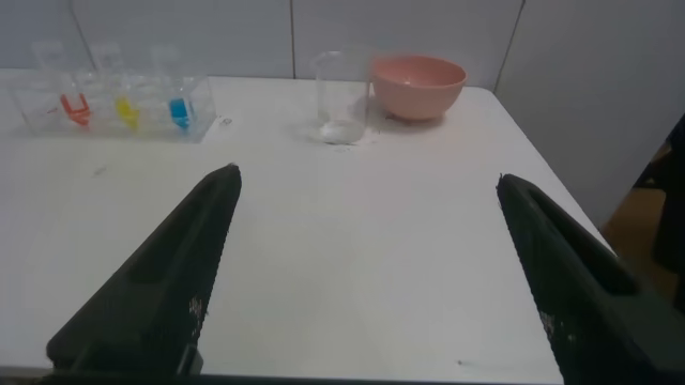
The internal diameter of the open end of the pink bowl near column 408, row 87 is 14.3cm.
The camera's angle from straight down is 52 deg.
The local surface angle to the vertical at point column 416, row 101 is 18 deg.
